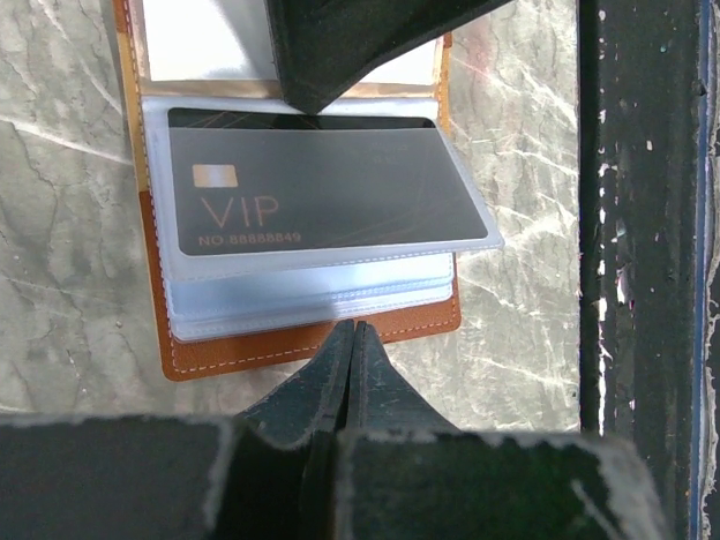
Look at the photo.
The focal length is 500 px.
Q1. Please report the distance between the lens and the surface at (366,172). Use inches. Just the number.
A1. 5.9

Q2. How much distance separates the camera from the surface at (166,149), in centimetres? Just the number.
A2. 13.4

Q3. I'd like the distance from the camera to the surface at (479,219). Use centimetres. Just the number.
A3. 14.9

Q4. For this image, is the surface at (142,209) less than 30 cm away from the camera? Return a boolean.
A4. True

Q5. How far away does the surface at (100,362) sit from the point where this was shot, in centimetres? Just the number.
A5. 14.9

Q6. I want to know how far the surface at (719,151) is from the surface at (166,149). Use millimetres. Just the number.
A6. 241

